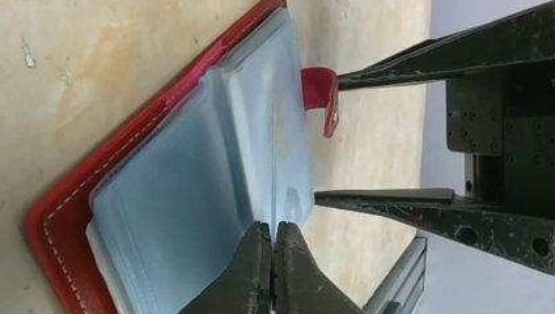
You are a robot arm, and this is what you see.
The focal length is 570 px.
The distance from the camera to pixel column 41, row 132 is 13 cm.
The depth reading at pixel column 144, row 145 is 16 cm.
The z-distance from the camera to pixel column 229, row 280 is 10 cm.
